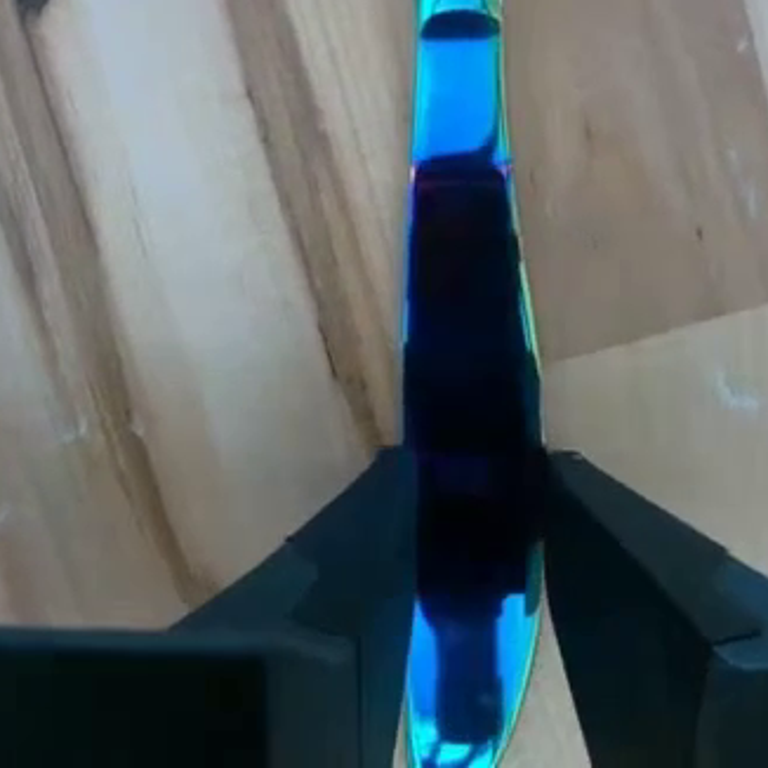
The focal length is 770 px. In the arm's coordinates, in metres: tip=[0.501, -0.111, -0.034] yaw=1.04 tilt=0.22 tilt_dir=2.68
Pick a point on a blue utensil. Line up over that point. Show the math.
Blue utensil: at (469, 274)
Spot straight below the gripper: (470, 484)
Error right in the image ≈ -0.001 m
Error up in the image ≈ 0.030 m
Image right, in the arm's axes = (cos(yaw), sin(yaw)) = (cos(1.04), sin(1.04)) = (0.506, 0.862)
Image up, in the arm's axes = (-sin(yaw), cos(yaw)) = (-0.862, 0.506)
Move = error right · image right + error up · image up = -0.001 · (0.506, 0.862) + 0.030 · (-0.862, 0.506) = (-0.026, 0.014) m
Target = tip + move = (0.501, -0.111) + (-0.026, 0.014) = (0.475, -0.097) m
Distance to move = √((-0.026)² + 0.014²) = 0.030 m
Lined up to begin with (within 0.02 m)? 0.030 ≥ 0.02, so no
